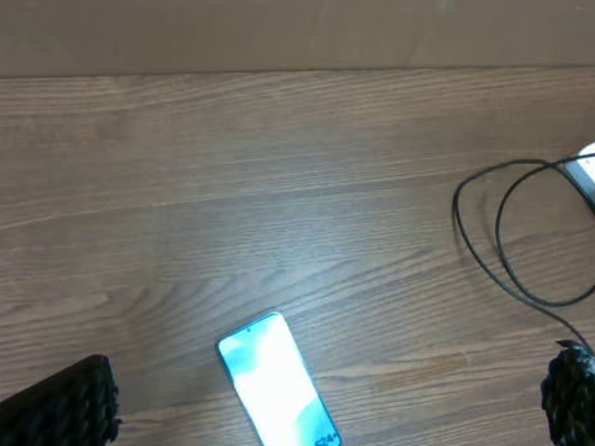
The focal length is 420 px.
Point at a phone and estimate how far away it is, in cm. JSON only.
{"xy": [263, 363], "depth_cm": 44.6}
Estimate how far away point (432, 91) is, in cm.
59.1
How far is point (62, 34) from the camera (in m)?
0.429
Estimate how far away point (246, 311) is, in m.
0.463
